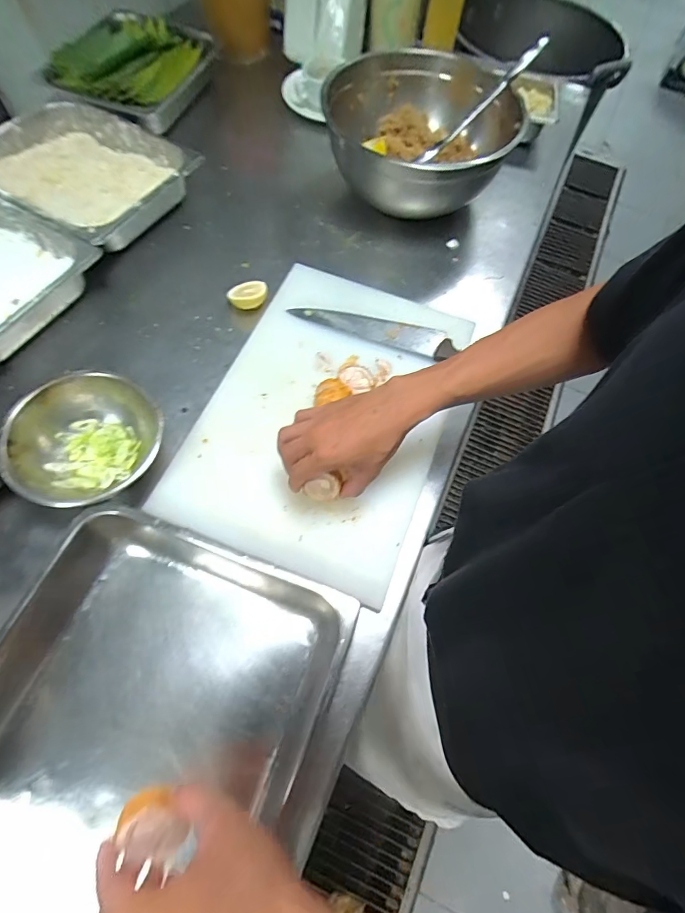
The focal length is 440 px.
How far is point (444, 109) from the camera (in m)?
0.699
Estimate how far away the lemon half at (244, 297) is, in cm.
68.5
